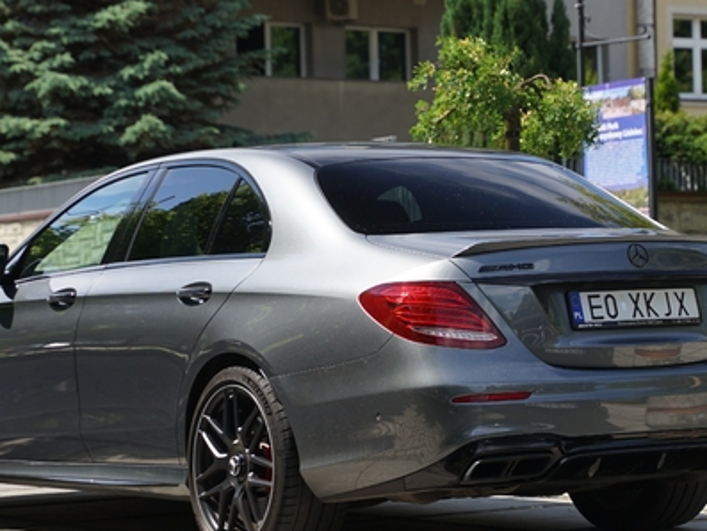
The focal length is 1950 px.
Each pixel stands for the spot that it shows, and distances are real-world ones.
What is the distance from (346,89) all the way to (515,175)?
25.4 metres

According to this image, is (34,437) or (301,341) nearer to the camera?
(301,341)

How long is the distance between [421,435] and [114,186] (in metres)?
2.49

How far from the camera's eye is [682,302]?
270 inches

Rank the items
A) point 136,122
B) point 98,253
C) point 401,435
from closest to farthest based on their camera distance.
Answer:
1. point 401,435
2. point 98,253
3. point 136,122

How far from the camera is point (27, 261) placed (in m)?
8.66

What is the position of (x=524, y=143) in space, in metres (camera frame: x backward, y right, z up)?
(-15.72, 1.38, 0.98)

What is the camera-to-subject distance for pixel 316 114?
3278cm

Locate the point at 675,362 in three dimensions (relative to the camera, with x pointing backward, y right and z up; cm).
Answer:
(-676, 111, -34)

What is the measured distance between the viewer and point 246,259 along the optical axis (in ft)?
23.9

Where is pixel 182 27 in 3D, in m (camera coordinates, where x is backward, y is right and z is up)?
(-26.95, -2.36, 3.28)

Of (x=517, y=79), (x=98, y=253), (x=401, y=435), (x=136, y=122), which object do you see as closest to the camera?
(x=401, y=435)

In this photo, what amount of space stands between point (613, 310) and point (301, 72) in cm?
2737

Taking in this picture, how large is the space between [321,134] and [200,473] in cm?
2546

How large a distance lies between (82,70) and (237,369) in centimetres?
1964

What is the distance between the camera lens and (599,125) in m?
17.4

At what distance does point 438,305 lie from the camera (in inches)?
255

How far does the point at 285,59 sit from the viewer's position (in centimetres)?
3380

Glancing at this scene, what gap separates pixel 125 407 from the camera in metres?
7.68

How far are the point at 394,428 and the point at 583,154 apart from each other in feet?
38.9

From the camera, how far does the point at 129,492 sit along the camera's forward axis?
775 cm

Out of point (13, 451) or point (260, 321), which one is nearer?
point (260, 321)

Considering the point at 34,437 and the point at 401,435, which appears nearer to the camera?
the point at 401,435
